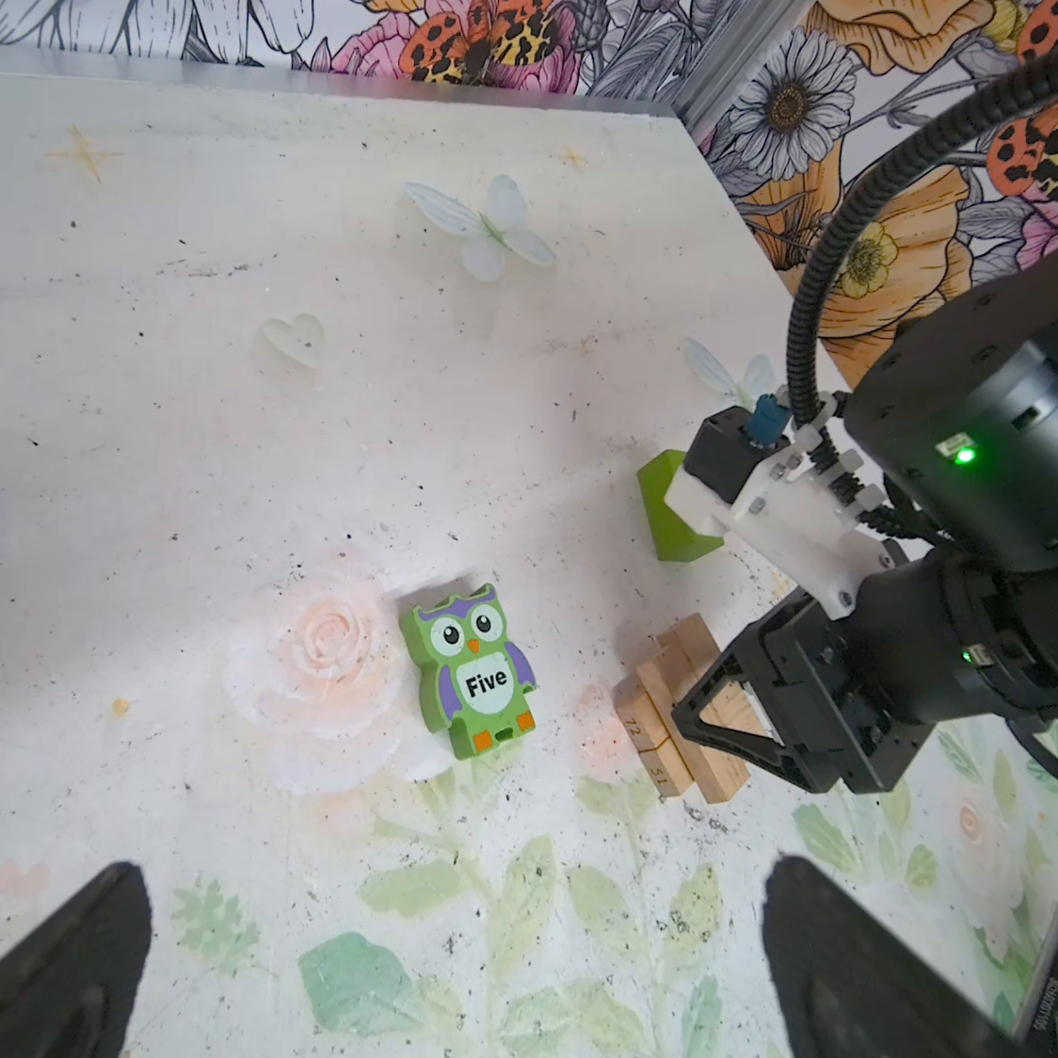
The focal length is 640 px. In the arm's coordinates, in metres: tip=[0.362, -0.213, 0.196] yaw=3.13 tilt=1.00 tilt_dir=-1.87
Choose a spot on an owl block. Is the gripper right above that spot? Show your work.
Owl block: pixel (474, 667)
Going straight down, the gripper lands at: (255, 897)
Gap right in the image ≈ 0.084 m
Gap up in the image ≈ 0.089 m
Image right, in the arm's axes = (cos(yaw), sin(yaw)) = (cos(3.13), sin(3.13)) = (-1.000, 0.012)
Image up, in the arm's axes = (-sin(yaw), cos(yaw)) = (-0.012, -1.000)
Move = gap right * image right + gap up * image up = 0.084 * (-1.000, 0.012) + 0.089 * (-0.012, -1.000) = (-0.085, -0.088) m
Goal = tip + move = (0.362, -0.213) + (-0.085, -0.088) = (0.277, -0.301) m
Length of the move = sqrt((-0.085)^2 + (-0.088)^2) = 0.122 m
Lined up (within 0.02 m)? 0.122 >= 0.02, so no
